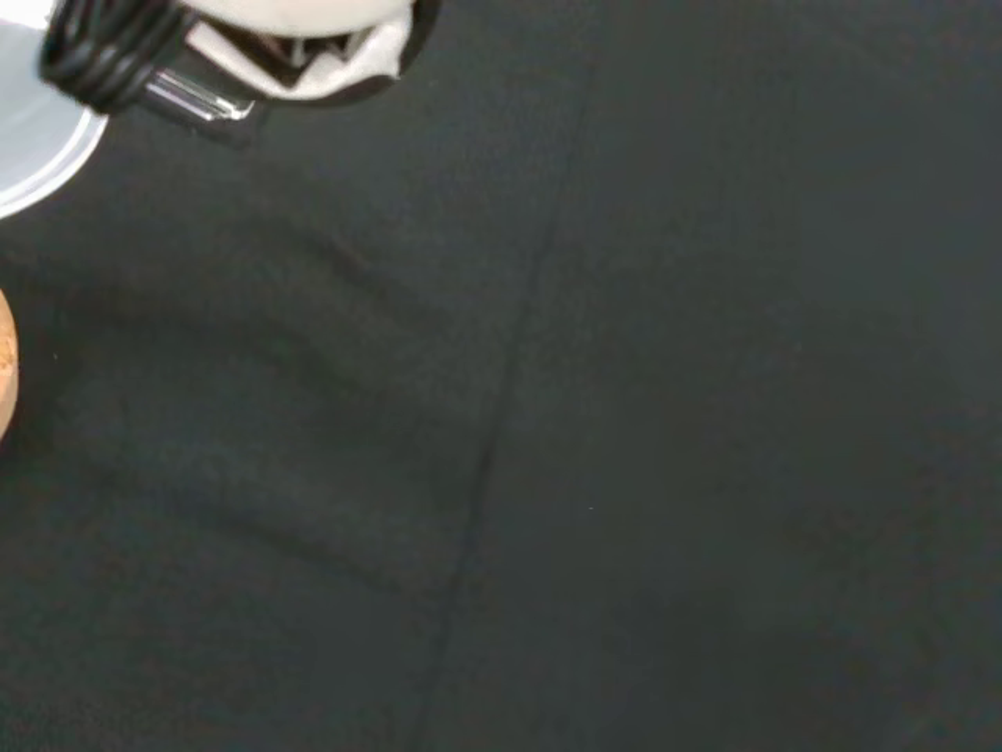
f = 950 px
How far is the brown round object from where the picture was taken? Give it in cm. roughly 27.4 cm
